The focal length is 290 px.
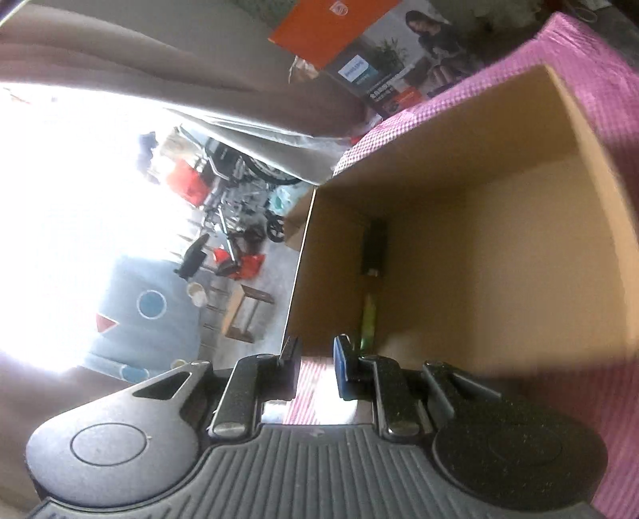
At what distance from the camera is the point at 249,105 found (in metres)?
1.022

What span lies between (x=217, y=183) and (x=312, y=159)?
0.593 meters

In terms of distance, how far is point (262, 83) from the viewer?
103.1 centimetres

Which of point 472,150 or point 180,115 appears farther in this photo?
point 180,115

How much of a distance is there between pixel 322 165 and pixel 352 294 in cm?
111.1

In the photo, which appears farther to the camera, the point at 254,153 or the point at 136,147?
the point at 136,147

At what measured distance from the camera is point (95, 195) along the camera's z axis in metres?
1.635

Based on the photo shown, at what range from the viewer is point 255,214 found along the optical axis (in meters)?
1.967

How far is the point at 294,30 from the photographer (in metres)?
0.639

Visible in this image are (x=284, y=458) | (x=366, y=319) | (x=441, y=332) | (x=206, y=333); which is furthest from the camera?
(x=206, y=333)

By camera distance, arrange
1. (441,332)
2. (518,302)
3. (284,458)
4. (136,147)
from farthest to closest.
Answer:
(136,147)
(441,332)
(518,302)
(284,458)

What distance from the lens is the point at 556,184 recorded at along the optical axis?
0.670 feet

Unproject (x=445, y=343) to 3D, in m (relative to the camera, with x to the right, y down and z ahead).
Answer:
(0.122, 0.068, 0.259)

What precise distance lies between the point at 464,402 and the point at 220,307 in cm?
223.8

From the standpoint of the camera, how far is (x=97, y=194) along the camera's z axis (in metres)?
1.645

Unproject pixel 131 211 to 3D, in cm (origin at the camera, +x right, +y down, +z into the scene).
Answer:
(-132.9, -43.2, 181.3)

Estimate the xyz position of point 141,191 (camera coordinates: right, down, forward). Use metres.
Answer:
(-1.289, -0.596, 1.870)

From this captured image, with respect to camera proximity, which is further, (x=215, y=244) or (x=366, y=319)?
(x=215, y=244)

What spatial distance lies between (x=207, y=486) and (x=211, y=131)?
4.526 feet

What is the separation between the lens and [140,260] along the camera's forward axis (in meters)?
1.829

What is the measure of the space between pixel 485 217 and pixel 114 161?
2.327 metres

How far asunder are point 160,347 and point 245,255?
0.891m

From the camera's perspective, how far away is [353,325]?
1.118 feet
